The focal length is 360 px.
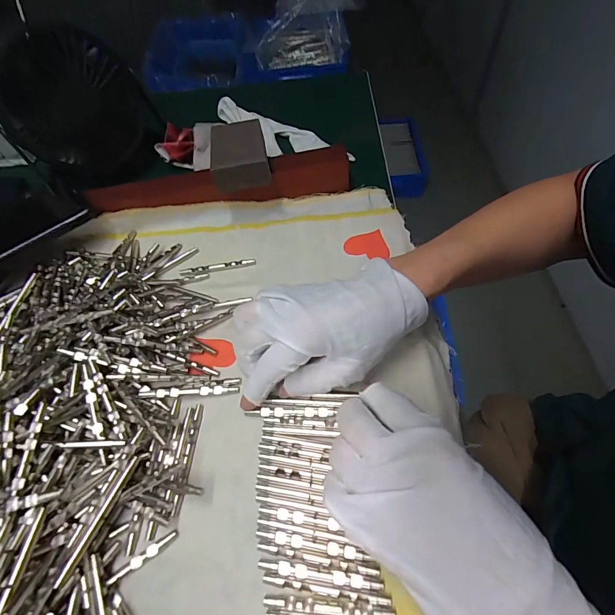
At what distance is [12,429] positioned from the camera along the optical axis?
0.217 m

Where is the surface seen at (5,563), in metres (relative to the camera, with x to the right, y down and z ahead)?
(-0.153, 0.130, 0.183)

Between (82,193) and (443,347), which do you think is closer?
(443,347)

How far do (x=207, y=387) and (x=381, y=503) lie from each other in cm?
14.7

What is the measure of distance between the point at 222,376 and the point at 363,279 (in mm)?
126

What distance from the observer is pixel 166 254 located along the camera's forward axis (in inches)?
13.02

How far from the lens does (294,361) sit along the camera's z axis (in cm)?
21.7

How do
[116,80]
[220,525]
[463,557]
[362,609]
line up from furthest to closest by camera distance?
1. [116,80]
2. [220,525]
3. [362,609]
4. [463,557]

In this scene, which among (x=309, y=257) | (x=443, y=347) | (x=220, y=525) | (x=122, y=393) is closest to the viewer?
(x=220, y=525)

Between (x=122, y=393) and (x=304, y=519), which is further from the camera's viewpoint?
(x=122, y=393)

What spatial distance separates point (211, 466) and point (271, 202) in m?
0.247

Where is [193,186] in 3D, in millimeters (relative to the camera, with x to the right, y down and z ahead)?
(-109, -115, 343)

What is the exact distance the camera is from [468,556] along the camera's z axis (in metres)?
0.152

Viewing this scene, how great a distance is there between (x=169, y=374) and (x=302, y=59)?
3.954 feet

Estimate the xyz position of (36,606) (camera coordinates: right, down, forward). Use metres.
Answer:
(-0.136, 0.150, 0.180)

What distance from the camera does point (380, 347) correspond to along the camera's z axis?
229mm

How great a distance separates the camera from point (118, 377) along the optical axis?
25.2 centimetres

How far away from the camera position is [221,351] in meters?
0.281

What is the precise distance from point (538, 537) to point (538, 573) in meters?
0.016

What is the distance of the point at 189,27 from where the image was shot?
120.8 cm

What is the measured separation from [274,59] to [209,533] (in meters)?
1.303

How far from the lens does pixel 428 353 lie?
26.8 cm

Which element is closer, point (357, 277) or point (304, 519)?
point (304, 519)
